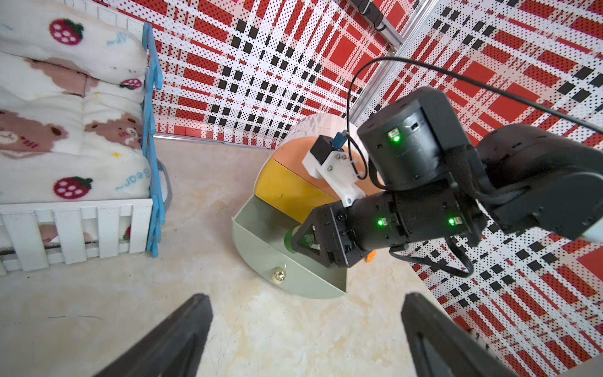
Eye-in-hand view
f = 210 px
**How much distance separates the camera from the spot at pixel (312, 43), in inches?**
22.8 inches

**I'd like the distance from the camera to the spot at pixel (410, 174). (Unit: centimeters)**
16.7 centimeters

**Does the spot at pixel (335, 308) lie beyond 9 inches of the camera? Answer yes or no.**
yes

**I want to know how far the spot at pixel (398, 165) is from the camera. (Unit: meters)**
0.167 meters

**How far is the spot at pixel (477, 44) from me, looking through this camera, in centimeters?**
58.7 centimeters

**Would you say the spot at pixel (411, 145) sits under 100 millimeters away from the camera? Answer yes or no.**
no

